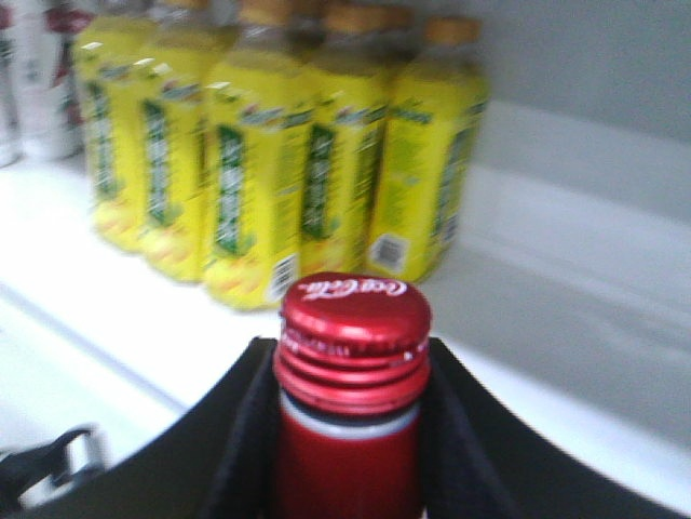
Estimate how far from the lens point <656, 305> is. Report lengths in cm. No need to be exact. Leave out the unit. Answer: 48
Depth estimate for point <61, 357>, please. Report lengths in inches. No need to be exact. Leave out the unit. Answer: 14
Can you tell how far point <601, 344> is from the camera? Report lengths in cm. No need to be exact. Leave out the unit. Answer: 44
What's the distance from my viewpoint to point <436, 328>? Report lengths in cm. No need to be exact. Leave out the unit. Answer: 42
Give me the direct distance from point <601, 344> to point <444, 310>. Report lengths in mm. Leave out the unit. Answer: 131
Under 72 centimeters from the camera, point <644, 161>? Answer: yes
